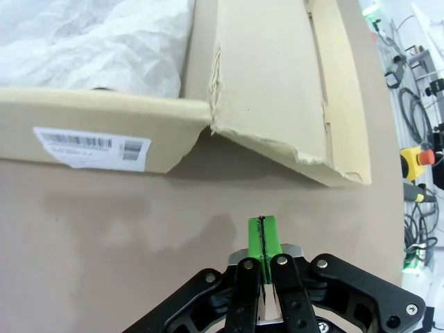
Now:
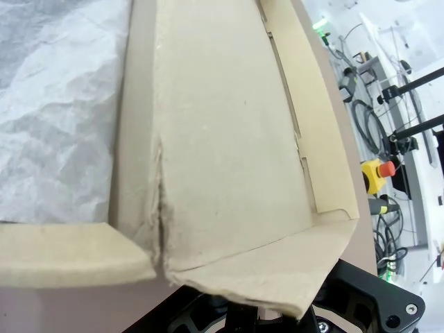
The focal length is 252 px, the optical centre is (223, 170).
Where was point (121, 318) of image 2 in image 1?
[163, 230]
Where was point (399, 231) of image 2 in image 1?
[434, 225]
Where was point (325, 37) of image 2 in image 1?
[375, 23]
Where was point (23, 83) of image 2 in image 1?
[118, 19]
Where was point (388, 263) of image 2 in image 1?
[418, 251]
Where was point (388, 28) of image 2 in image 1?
[440, 21]
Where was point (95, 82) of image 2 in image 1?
[173, 24]
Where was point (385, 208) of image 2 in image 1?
[421, 197]
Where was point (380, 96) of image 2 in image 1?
[428, 87]
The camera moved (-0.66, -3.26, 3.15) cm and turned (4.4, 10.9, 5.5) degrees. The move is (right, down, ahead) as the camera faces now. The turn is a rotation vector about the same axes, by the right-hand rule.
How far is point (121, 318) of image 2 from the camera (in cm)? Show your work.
Same point in image 1: (163, 230)
Lens distortion: too large to triangulate
Estimated depth: about 13.8 cm
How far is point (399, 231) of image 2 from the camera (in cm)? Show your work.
Same point in image 1: (434, 225)
Lens distortion: too large to triangulate
Estimated depth: about 64.5 cm
